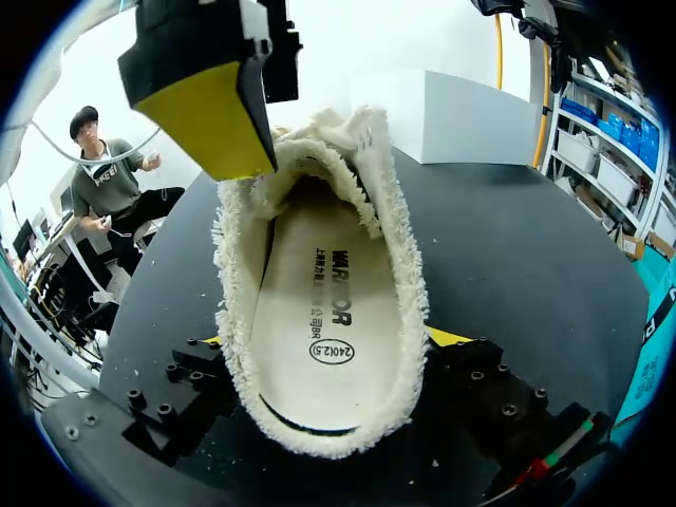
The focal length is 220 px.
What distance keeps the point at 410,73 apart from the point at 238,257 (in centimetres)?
32.5

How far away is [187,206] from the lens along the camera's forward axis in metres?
0.260

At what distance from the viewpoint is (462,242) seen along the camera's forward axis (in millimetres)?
168

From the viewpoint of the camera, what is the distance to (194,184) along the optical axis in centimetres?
32.6

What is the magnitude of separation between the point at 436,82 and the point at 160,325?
0.394 metres

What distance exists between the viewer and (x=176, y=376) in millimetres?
54

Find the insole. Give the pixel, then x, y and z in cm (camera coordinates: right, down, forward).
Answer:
[317,327], at (-1.0, 3.2, 9.0)

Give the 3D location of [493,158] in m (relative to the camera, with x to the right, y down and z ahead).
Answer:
(0.273, -0.165, 0.302)

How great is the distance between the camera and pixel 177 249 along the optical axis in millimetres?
187

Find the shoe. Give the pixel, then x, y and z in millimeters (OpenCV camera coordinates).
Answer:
(396, 254), at (21, 1, 80)

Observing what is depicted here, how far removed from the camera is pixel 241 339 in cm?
6.9

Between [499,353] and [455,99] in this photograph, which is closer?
[499,353]

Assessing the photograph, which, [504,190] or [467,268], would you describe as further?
[504,190]

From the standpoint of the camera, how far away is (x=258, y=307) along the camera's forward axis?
9.5 centimetres

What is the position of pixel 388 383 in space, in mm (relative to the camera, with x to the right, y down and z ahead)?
(17, 48, 69)

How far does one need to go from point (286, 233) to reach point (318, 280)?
3.8 centimetres

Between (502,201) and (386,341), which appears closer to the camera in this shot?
(386,341)

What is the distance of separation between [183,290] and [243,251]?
105 millimetres

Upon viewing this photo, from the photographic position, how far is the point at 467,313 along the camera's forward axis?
0.395ft
